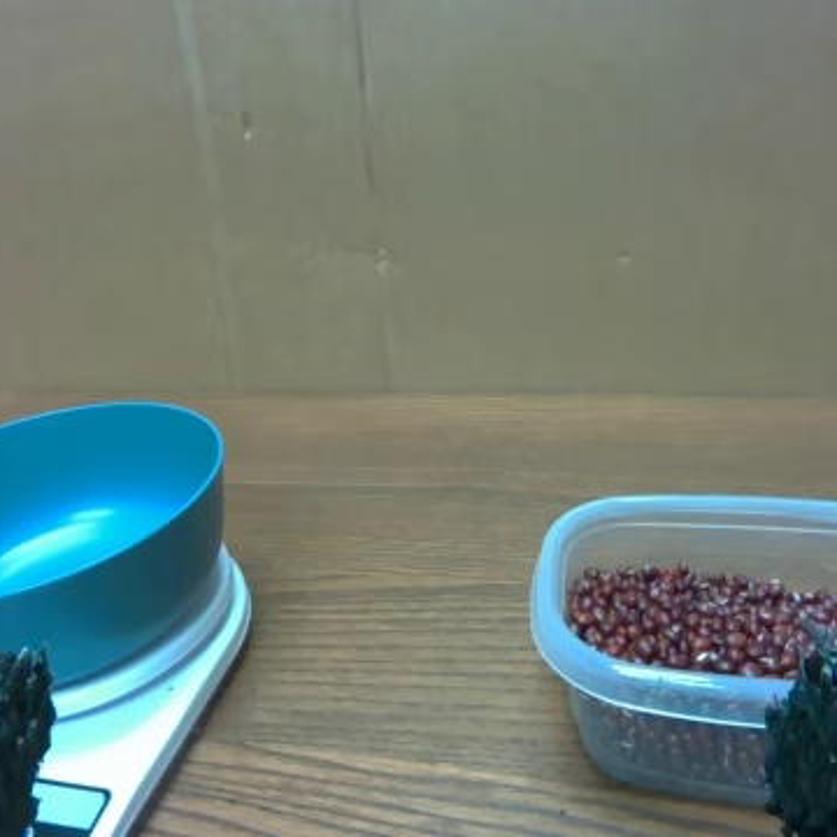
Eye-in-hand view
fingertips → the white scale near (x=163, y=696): 26.6 cm
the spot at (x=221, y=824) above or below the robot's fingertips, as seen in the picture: below
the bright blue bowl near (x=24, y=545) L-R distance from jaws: left 21.0 cm
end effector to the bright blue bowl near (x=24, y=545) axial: 25.4 cm
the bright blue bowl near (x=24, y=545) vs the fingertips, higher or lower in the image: higher
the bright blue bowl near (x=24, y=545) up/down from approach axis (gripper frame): down 15.2 cm
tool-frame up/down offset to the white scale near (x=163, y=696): down 17.1 cm
